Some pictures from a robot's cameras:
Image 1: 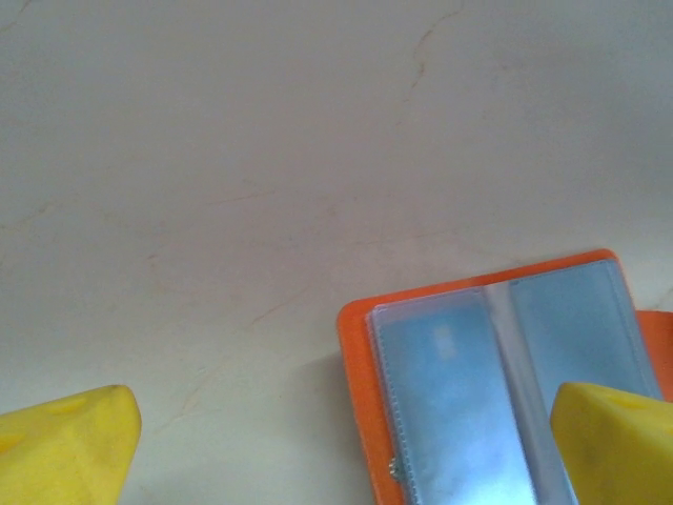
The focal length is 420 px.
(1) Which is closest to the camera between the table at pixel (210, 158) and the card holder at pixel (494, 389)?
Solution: Pretty sure it's the card holder.
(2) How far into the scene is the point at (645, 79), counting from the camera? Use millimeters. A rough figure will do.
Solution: Around 215 mm.
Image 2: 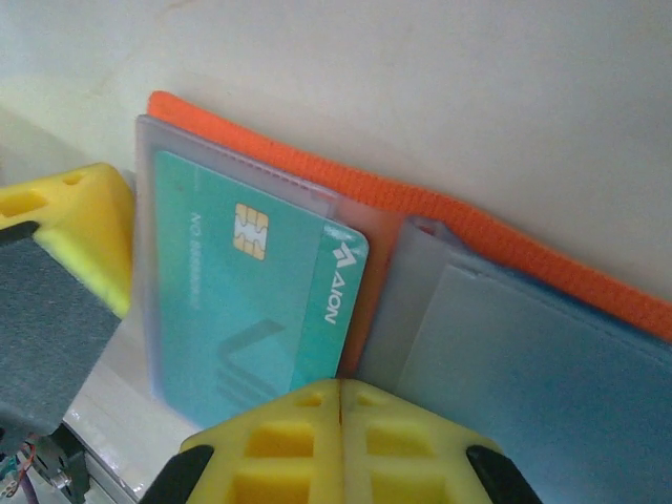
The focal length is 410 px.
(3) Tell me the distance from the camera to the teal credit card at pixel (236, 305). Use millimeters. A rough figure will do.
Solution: About 105 mm.
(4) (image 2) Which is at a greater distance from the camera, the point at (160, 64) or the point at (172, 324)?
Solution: The farther one is the point at (172, 324).
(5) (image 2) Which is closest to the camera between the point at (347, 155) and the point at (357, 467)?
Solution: That would be the point at (357, 467).
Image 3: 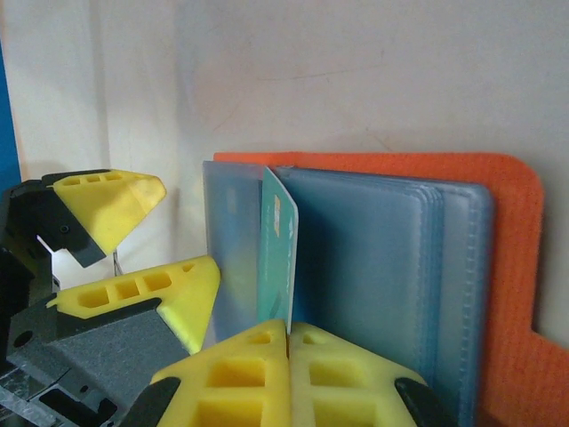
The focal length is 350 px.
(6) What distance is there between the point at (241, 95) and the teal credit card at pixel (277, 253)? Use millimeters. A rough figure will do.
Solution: Around 79 mm, point to point.
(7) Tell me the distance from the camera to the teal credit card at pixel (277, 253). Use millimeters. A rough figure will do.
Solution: 102 mm, roughly.
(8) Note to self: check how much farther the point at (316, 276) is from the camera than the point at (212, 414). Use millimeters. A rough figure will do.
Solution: It's 41 mm farther away.
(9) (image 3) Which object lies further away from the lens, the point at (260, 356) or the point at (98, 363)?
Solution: The point at (98, 363) is farther.
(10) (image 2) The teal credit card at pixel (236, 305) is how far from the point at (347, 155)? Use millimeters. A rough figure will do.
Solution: roughly 49 mm
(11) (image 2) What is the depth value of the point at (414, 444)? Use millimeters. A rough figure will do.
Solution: It's roughly 73 mm from the lens.
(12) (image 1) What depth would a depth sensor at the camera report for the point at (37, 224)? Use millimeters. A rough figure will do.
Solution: Looks like 149 mm.
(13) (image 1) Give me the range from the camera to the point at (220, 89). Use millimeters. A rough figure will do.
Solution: Somewhere near 172 mm.
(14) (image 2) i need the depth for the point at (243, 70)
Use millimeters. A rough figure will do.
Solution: Close to 87 mm.
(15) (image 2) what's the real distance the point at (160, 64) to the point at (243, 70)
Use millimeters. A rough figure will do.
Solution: Close to 28 mm.
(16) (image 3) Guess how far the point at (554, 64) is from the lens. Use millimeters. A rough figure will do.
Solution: The depth is 54 mm.
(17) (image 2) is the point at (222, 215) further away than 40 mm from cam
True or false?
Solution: true
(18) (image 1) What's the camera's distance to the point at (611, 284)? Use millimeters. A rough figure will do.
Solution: I'd say 178 mm.
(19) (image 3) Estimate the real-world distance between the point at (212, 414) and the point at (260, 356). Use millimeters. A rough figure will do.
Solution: roughly 15 mm
